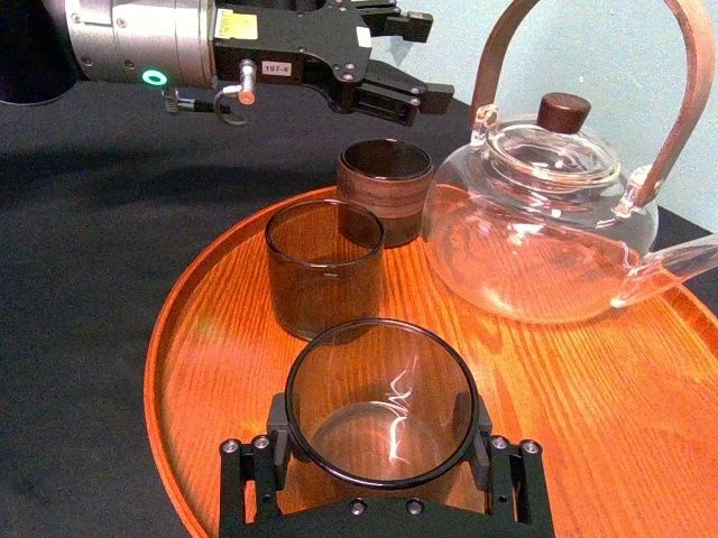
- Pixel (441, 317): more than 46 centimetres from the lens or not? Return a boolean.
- false
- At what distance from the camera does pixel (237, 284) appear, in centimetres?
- 29.7 centimetres
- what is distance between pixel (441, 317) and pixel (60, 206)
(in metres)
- 0.331 metres
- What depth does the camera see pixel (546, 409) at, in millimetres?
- 232 millimetres
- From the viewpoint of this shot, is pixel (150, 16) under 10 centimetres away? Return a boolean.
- false
